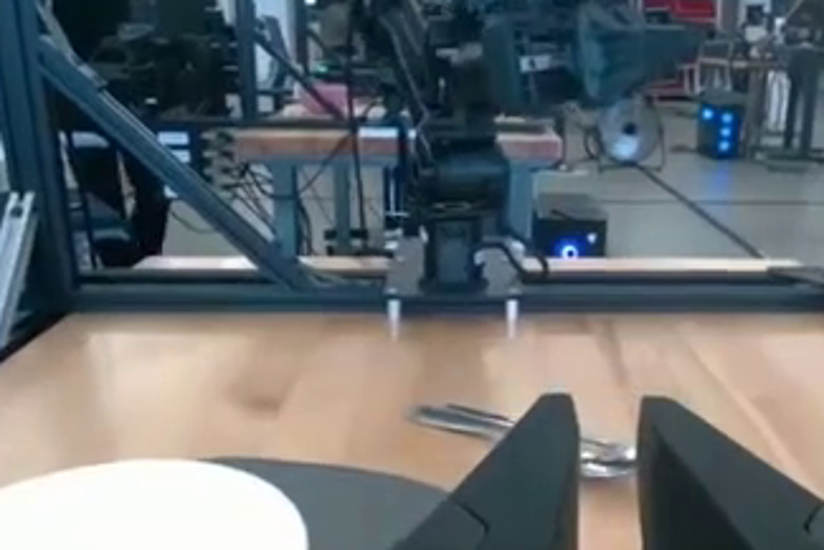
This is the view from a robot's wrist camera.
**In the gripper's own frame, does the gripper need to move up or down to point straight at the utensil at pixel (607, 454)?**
Move the gripper down.

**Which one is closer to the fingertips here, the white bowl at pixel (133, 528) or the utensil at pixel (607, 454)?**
The closer one is the white bowl.

